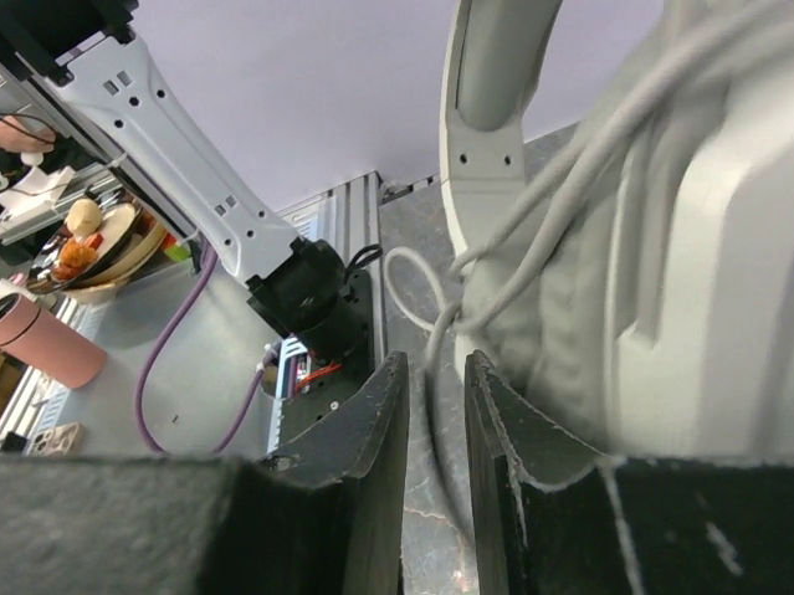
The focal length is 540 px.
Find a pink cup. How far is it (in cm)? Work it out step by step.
Position in the image: (21, 329)
Edges: (31, 366), (53, 317)
Apparent size = √((53 - 31)² + (366 - 317)²) = 54 px
Actual size ≈ 6.6 cm
Distance from the camera = focal length · actual size / apparent size = 540 · 6.6 / 54 = 66.0 cm
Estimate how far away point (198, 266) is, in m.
0.799
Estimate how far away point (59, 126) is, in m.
0.663
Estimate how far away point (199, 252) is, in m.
0.816
